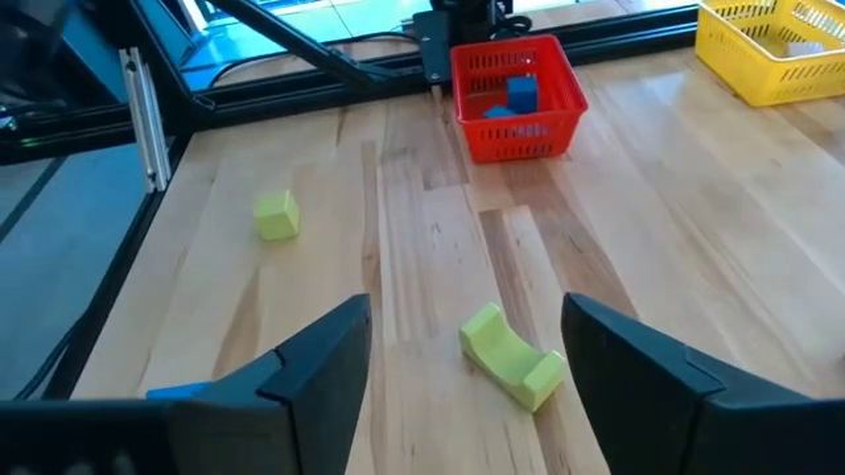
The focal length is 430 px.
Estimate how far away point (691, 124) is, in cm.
42.3
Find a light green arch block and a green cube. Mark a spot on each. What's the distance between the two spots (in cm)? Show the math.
Light green arch block: pixel (512, 359), depth ≈ 26.9 cm
Green cube: pixel (276, 215), depth ≈ 36.4 cm
Offset in the image plane ≈ 20.6 cm
Depth offset = 36.4 − 26.9 = 9.5 cm
Total distance = √(offset in the image plane² + depth offset²) = √(20.6² + 9.5²) = 22.7 cm
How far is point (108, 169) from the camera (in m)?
0.493
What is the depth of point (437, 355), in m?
0.290
